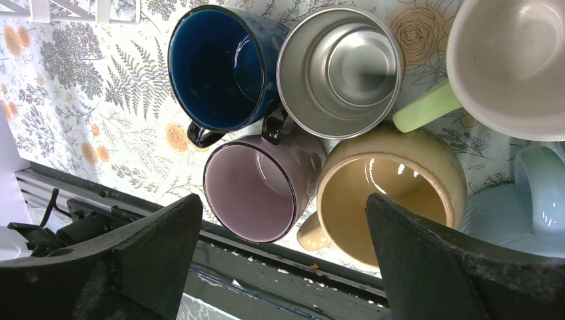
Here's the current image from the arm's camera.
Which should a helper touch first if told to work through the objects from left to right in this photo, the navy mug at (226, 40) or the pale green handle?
the navy mug

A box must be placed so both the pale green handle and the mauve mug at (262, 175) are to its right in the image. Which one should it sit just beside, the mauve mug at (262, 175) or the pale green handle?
the mauve mug

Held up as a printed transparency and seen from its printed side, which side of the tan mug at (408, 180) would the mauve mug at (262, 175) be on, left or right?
left

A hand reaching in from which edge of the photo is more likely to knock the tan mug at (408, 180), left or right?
right

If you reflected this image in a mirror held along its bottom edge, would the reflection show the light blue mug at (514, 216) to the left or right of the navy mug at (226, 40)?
right

